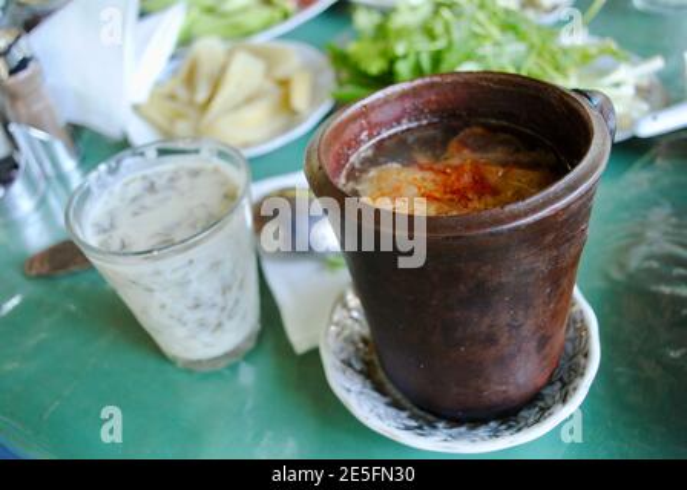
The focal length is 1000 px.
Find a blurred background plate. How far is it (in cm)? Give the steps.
Location: (298, 121)
Endpoints: (126, 132), (333, 88)
Apparent span = sqrt((333 - 126)**2 + (132 - 88)**2) = 212 px
Actual span ~ 14.0 cm
Distance from the camera = focal length * actual span / apparent span = 1000 * 14.0 / 212 = 66.0 cm
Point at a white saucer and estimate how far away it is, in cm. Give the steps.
Location: (433, 429)
Endpoints: (328, 380), (586, 392)
Apparent span = sqrt((586 - 328)**2 + (392 - 380)**2) = 258 px
Actual span ~ 11.4 cm
Distance from the camera = focal length * actual span / apparent span = 1000 * 11.4 / 258 = 44.2 cm
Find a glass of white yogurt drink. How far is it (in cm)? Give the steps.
Location: (177, 244)
Endpoints: (131, 149), (229, 360)
Apparent span = sqrt((229 - 131)**2 + (360 - 149)**2) = 233 px
Actual span ~ 11.4 cm
Distance from the camera = focal length * actual span / apparent span = 1000 * 11.4 / 233 = 48.9 cm
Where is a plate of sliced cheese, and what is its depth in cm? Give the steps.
Location: (238, 95)
Endpoints: (132, 111), (333, 81)
Apparent span = sqrt((333 - 132)**2 + (111 - 81)**2) = 203 px
Actual span ~ 13.6 cm
Distance from the camera = focal length * actual span / apparent span = 1000 * 13.6 / 203 = 67.0 cm
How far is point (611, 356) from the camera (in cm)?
46.7
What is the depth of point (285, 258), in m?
0.535
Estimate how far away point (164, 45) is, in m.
0.680
